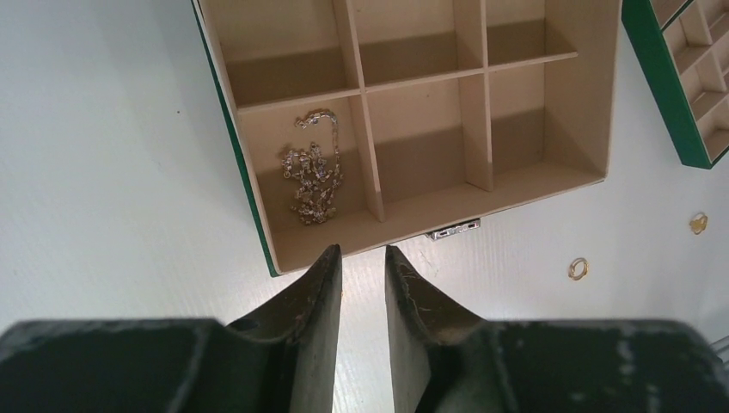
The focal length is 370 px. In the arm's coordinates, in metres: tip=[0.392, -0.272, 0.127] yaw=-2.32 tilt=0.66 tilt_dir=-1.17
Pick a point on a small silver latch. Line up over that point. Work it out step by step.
Small silver latch: pixel (452, 230)
Spot straight below the gripper: (315, 192)
Error right in the image ≈ 0.075 m
Error up in the image ≈ -0.018 m
Image right, in the arm's axes = (cos(yaw), sin(yaw)) = (cos(-2.32), sin(-2.32)) = (-0.681, -0.732)
Image up, in the arm's axes = (-sin(yaw), cos(yaw)) = (0.732, -0.681)
Move = error right · image right + error up · image up = 0.075 · (-0.681, -0.732) + (-0.018) · (0.732, -0.681) = (-0.064, -0.043) m
Goal = tip + move = (0.392, -0.272) + (-0.064, -0.043) = (0.328, -0.315) m
Distance to move = √((-0.064)² + (-0.043)²) = 0.077 m
Lined up to begin with (within 0.02 m)? 0.077 ≥ 0.02, so no
